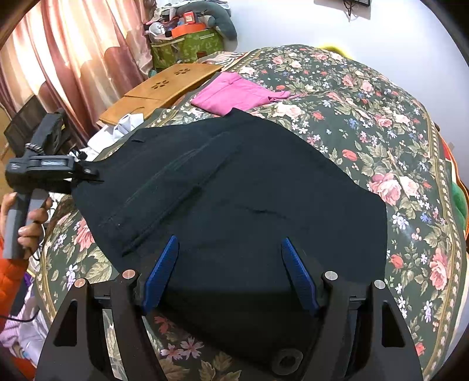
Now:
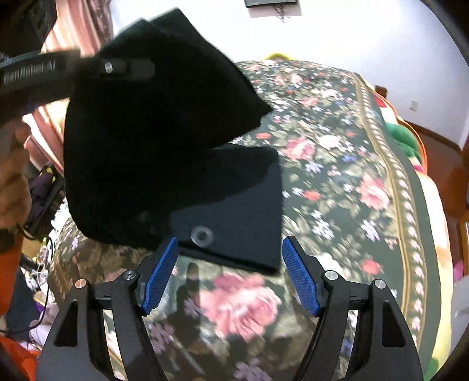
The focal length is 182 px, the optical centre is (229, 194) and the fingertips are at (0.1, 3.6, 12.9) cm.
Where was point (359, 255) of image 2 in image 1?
[416, 336]
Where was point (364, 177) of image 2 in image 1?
[437, 250]
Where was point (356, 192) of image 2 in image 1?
[428, 266]
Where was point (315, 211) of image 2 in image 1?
[398, 284]
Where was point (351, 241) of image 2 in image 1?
[415, 322]
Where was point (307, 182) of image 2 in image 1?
[394, 242]
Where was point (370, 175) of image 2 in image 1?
[441, 249]
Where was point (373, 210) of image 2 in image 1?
[435, 291]
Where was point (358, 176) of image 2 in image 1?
[433, 247]
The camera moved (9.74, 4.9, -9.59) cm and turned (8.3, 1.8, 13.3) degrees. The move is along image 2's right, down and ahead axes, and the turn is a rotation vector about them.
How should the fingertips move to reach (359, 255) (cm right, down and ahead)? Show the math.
Same point in image 1: (416, 336)
Lens distortion: too large to triangulate
Estimated depth ≈ 14.0 cm
Right of the camera ≈ 13.0 cm
Down from the camera ≈ 6.1 cm
Offset = (right, down, depth) - fingertips = (13.0, 6.1, 14.0) - (0.1, 3.6, 12.9) = (12.9, 2.5, 1.1) cm
Would the fingertips close on that exact spot? no
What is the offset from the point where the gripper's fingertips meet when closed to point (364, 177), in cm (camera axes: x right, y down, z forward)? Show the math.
Same point in image 1: (437, 250)
Lens distortion: too large to triangulate
Estimated depth ≈ 20.3 cm
Right of the camera ≈ 19.1 cm
Down from the camera ≈ -2.5 cm
Offset = (right, down, depth) - fingertips = (19.1, -2.5, 20.3) - (0.1, 3.6, 12.9) = (19.0, -6.1, 7.4) cm
Would the fingertips close on that exact spot? no
